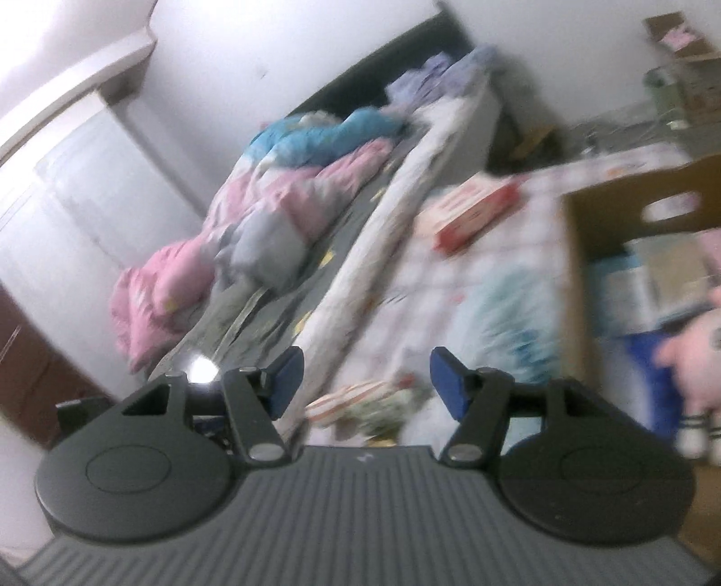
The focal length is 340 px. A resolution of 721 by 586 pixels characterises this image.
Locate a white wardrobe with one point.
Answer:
[68,189]

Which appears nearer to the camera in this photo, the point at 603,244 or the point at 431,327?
the point at 603,244

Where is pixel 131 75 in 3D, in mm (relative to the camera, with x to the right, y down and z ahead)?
(-2709, -2317, 2615)

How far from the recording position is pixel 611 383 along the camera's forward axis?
0.228 metres

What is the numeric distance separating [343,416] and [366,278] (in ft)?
0.890

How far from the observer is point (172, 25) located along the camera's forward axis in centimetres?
205.8

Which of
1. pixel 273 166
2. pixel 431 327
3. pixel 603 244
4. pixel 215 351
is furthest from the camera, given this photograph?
pixel 273 166

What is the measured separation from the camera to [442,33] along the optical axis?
1.459m

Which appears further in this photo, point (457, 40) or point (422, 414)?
point (457, 40)

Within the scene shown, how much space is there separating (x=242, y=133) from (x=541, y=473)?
3.346m

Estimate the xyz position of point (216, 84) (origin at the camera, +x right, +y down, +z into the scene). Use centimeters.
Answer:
(-137.9, -175.9, 247.1)

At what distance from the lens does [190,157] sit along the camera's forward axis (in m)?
3.338

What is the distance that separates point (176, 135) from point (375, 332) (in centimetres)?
387.7

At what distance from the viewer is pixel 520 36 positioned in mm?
1319

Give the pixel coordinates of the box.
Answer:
(581, 235)

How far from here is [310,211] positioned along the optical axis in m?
0.951

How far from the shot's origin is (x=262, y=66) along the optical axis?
85.58 inches

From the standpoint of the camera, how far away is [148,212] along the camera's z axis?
254.5 cm

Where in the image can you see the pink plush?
[694,361]

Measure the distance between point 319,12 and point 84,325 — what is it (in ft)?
9.525
